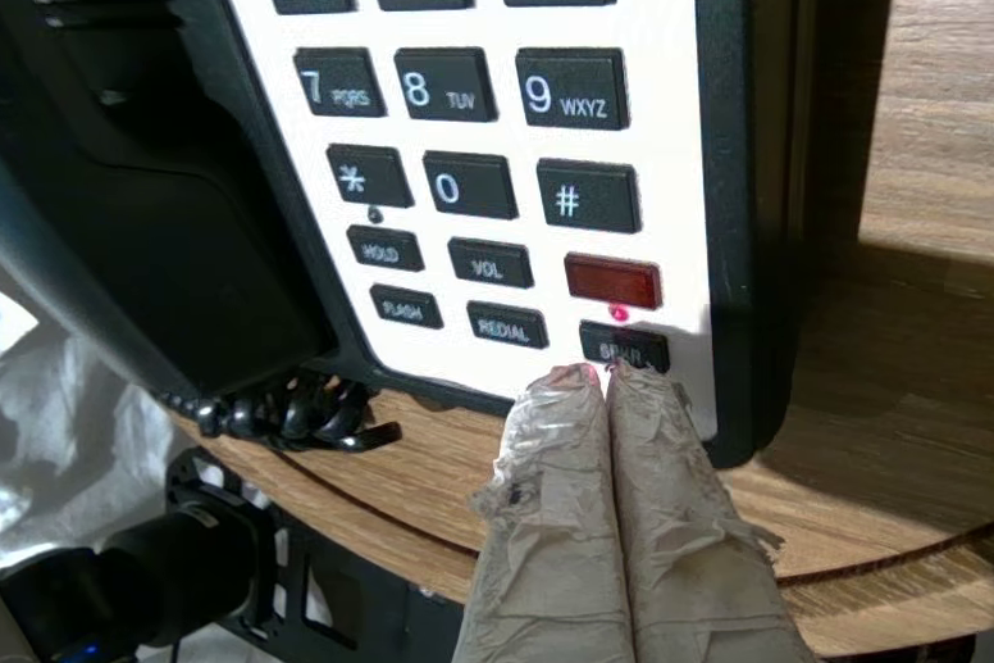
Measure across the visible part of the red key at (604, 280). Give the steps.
True size ≈ 1.5 cm
Opposite edges: (566, 274), (660, 289)
Size in pixels = sqrt((660 - 566)^2 + (289 - 274)^2) = 95 px
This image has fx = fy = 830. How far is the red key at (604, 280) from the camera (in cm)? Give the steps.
Depth = focal length * true size / size in pixels = 830 * 1.5 / 95 = 13.1 cm
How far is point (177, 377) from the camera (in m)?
0.163
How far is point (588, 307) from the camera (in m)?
0.131
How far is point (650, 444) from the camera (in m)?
0.110
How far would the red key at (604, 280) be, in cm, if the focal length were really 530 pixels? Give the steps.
Depth = focal length * true size / size in pixels = 530 * 1.5 / 95 = 8.4 cm
